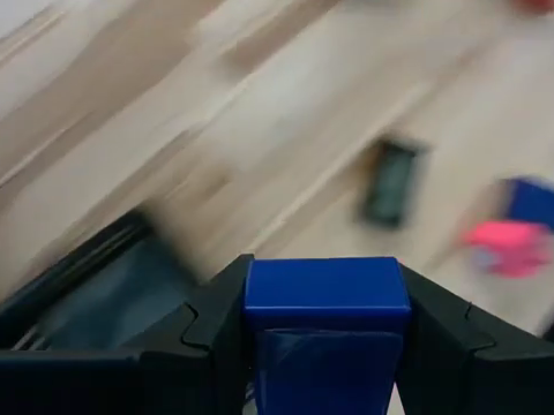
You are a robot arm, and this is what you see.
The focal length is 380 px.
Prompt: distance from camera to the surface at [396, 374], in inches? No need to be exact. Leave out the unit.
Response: 3

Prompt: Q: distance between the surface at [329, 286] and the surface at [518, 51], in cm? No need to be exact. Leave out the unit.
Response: 35

